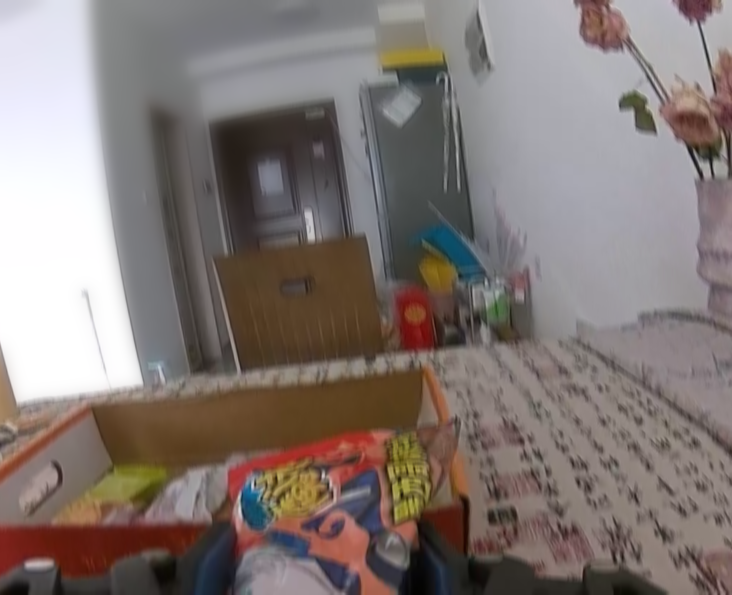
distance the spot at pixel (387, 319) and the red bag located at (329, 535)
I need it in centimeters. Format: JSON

{"answer_cm": 190}

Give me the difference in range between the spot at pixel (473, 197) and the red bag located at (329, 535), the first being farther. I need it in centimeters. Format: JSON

{"answer_cm": 290}

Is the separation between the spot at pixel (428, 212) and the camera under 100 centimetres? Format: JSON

{"answer": false}

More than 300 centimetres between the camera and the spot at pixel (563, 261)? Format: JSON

{"answer": false}

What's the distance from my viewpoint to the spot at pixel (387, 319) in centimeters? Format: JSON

{"answer_cm": 200}

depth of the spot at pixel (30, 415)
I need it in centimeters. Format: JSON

{"answer_cm": 67}

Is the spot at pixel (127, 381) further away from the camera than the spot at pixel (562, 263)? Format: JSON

{"answer": true}

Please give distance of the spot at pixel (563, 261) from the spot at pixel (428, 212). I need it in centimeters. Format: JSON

{"answer_cm": 152}

